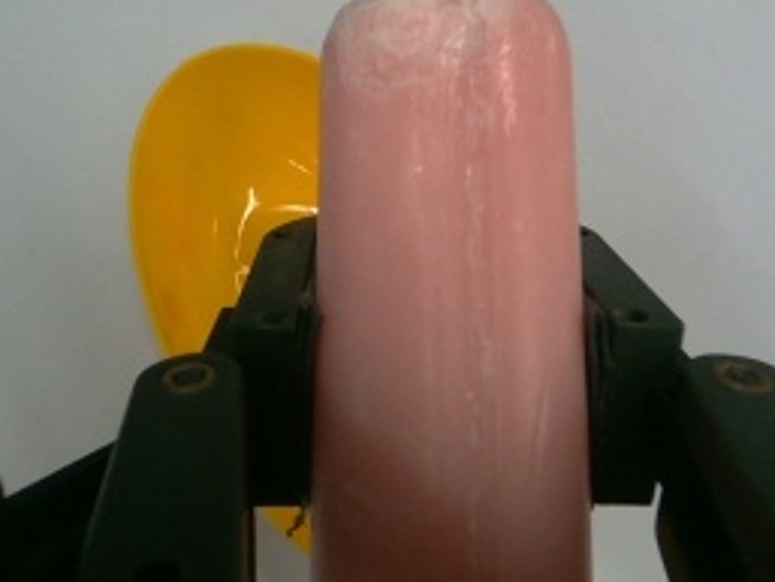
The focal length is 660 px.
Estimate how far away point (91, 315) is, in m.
0.188
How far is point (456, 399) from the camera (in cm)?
7.1
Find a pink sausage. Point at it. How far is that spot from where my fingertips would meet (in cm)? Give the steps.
Where the fingertips would meet: pixel (421, 270), depth ≈ 11.2 cm
Pink sausage: pixel (447, 405), depth ≈ 7.1 cm
Forward = object depth − fingertip depth = 7.1 − 11.2 = -4.1 cm
Right of the fingertips ≈ 0.0 cm
Down from the fingertips ≈ 1.2 cm
Total distance = √(forward² + right² + down²) = √((-4.1)² + 0.0² + 1.2²) = 4.3 cm
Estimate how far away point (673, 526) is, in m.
0.071
